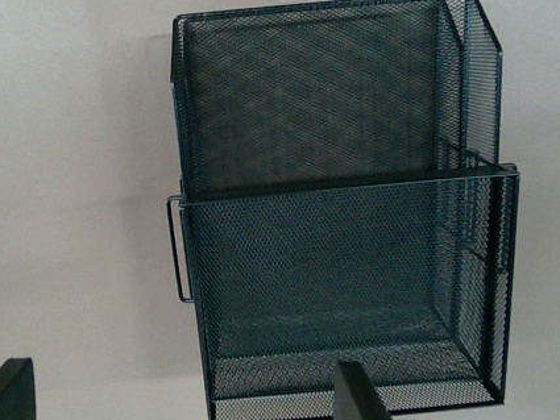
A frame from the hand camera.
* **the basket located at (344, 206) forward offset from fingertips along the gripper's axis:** 36.2 cm
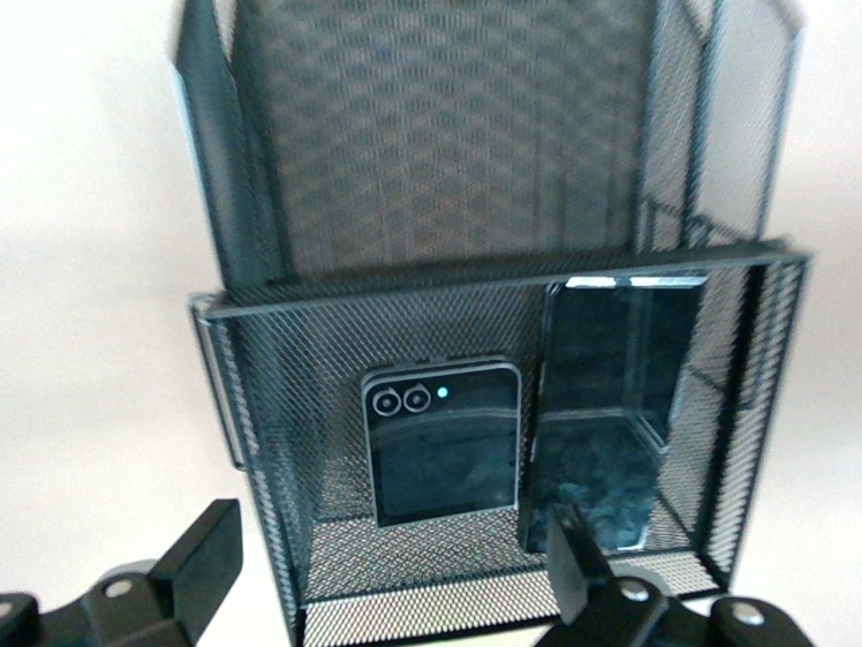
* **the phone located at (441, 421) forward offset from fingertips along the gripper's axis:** 7.5 cm
